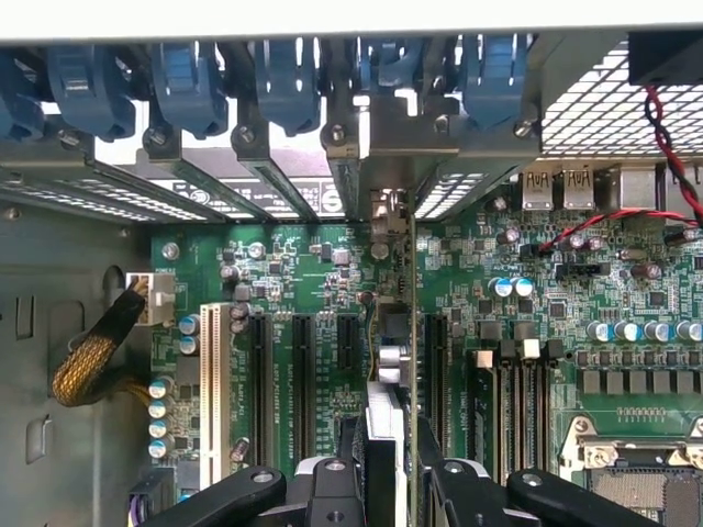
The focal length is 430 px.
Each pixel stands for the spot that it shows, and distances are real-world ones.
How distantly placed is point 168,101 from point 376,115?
0.043 meters

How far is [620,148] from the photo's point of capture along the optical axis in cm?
15.7

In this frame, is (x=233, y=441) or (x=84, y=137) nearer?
(x=84, y=137)

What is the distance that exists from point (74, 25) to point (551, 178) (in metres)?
0.182

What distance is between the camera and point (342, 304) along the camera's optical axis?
0.206 m

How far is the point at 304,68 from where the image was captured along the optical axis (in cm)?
8.3

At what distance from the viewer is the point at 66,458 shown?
0.160 metres

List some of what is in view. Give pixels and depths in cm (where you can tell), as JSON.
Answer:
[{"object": "gpu", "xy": [393, 328]}, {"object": "big green motherboard", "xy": [317, 280], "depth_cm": 20.7}, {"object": "yellow braided cable", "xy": [93, 357]}, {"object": "silver metal bracket", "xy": [385, 213]}]

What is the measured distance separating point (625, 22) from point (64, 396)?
6.78 inches

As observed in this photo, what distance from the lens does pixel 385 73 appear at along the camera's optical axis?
0.288 feet

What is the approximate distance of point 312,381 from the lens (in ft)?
0.669

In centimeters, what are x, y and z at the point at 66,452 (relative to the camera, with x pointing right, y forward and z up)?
(-10.6, 16.0, -6.9)

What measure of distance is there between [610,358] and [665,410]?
0.035 metres

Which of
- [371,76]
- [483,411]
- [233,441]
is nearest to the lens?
[371,76]

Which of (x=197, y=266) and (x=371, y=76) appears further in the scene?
(x=197, y=266)

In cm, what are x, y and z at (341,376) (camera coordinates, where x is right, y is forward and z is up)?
(-0.5, 20.5, -5.1)

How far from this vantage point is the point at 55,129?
0.315 feet

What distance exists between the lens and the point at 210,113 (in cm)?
8.7
